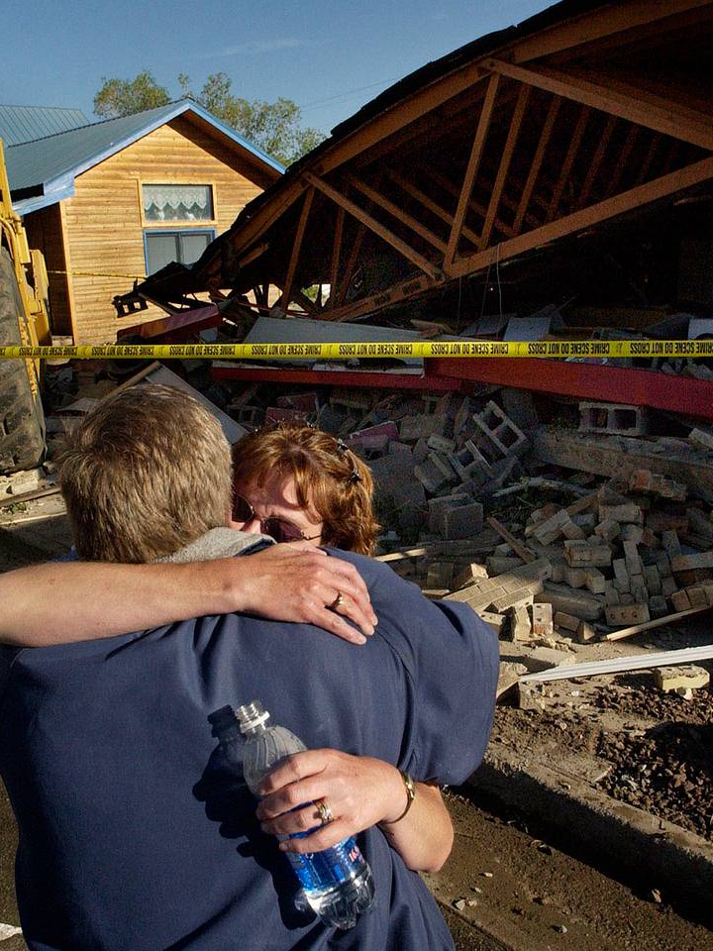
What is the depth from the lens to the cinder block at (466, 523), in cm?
608.2
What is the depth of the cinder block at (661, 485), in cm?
538.7
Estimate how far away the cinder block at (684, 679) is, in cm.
406.6
